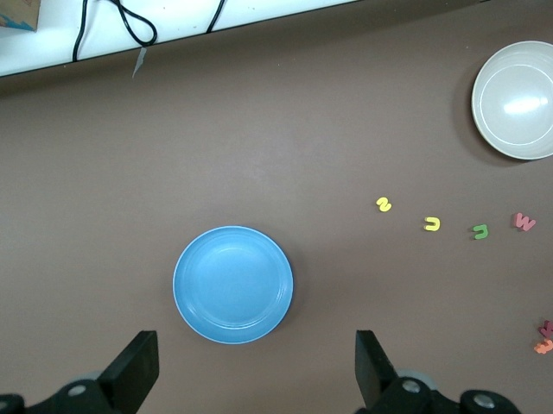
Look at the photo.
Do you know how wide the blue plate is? 197 millimeters
